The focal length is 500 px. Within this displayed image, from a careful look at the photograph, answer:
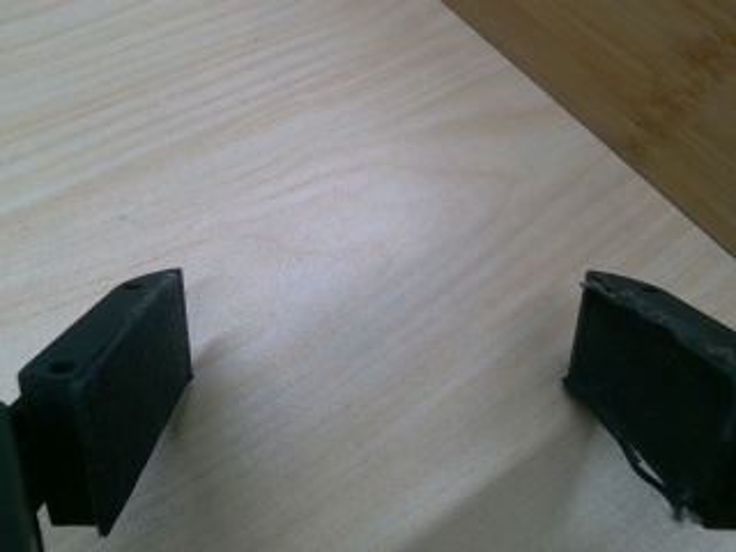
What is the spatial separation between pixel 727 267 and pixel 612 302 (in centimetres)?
5.6

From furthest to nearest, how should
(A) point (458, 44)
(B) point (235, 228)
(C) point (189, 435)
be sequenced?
(A) point (458, 44) → (B) point (235, 228) → (C) point (189, 435)

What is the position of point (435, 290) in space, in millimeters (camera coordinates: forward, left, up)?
(112, -15, -3)

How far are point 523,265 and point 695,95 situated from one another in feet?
0.164

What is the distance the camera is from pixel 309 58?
14.7cm

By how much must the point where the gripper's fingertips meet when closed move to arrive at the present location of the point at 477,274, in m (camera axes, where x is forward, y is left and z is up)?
(0.001, -0.021, 0.008)

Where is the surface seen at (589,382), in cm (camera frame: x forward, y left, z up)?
(9.2, -4.0, -1.9)

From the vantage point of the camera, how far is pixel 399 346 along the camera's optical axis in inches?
4.16

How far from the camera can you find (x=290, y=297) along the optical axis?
0.110 metres

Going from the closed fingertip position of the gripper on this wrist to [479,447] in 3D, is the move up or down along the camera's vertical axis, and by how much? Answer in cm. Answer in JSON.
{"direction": "down", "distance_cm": 2.5}

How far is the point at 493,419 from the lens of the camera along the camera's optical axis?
9.9 cm

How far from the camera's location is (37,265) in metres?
0.110

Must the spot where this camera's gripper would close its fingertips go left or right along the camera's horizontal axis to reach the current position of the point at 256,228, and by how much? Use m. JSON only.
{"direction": "left", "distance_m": 0.030}

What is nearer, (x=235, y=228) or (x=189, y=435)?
(x=189, y=435)

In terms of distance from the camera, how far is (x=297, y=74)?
0.144 meters

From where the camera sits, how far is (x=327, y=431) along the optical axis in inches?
3.80

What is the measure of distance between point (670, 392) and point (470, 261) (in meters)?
0.052

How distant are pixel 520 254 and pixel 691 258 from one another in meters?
0.039

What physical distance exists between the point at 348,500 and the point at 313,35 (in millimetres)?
131

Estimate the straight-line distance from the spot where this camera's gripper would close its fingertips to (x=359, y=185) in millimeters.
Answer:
33

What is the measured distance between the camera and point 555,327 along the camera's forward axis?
0.109 metres

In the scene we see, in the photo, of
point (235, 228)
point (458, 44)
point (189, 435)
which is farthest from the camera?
point (458, 44)

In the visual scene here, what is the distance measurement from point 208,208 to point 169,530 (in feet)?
0.231

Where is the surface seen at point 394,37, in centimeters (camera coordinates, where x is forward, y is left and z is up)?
(15.3, -0.8, 7.3)

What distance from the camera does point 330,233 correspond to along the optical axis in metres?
0.118

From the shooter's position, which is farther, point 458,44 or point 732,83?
point 458,44
